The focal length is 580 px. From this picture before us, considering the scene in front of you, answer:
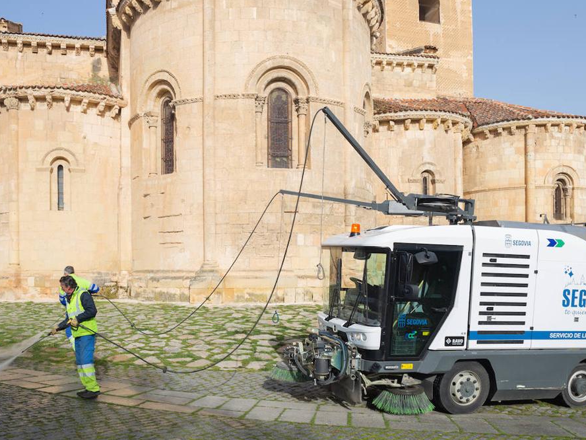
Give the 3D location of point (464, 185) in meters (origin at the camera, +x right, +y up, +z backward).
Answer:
(8.12, 1.61, -27.50)

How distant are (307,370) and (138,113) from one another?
13.9 m

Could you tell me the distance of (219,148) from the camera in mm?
17606

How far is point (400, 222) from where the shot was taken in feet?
71.1

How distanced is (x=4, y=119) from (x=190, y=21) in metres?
7.87

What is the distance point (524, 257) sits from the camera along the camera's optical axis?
305 inches

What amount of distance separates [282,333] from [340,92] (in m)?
8.97

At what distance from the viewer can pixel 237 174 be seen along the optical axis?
17585 mm

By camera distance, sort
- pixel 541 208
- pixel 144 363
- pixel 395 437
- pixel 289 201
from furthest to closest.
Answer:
pixel 541 208, pixel 289 201, pixel 144 363, pixel 395 437

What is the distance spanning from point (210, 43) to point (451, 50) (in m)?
19.0

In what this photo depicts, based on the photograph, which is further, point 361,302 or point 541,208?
point 541,208

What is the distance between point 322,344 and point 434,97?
2012 centimetres

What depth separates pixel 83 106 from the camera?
2045 cm

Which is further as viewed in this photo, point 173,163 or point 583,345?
point 173,163

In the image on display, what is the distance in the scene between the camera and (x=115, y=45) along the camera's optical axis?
870 inches

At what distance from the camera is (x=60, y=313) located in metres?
16.2

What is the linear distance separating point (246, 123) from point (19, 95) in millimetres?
8551

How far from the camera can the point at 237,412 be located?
741 centimetres

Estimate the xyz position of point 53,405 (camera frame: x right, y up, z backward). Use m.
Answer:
(-3.12, -2.41, -7.66)

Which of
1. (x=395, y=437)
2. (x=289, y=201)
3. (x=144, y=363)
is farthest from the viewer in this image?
(x=289, y=201)

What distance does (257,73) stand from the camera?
17650 millimetres

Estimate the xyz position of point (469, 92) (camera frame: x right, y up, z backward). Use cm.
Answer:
(996, 716, -3266)
